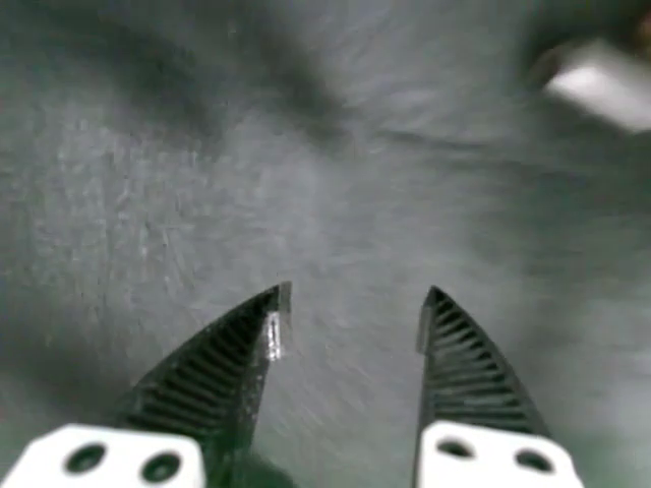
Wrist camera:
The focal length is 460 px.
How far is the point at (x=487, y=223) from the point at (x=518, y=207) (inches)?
Approx. 0.4 in.
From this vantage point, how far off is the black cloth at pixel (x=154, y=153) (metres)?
Approx. 0.146 m.
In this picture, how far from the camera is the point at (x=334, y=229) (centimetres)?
Approx. 15.9 cm.
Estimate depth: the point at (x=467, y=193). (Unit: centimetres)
Approx. 15.2 cm.
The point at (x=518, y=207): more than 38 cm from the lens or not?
Nope.
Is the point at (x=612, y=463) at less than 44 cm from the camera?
Yep.
